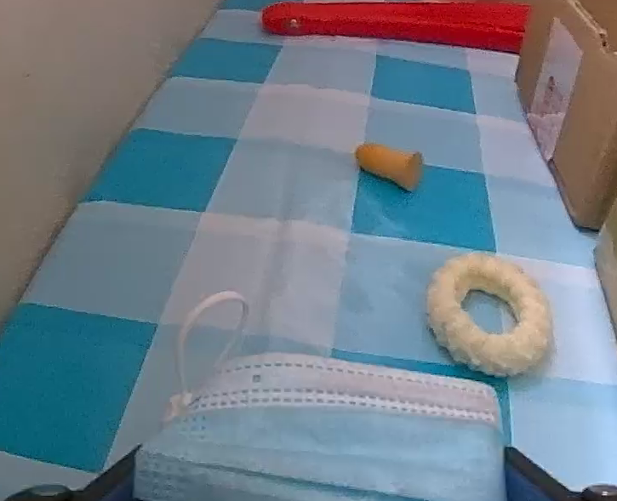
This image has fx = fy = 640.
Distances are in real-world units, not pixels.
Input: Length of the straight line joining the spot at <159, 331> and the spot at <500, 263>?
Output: 11.3 cm
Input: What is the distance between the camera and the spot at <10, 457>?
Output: 15.3 cm
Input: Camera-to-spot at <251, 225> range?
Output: 23.0 cm
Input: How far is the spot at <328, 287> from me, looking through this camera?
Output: 20.8 cm
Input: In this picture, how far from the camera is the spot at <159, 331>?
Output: 19.1 cm
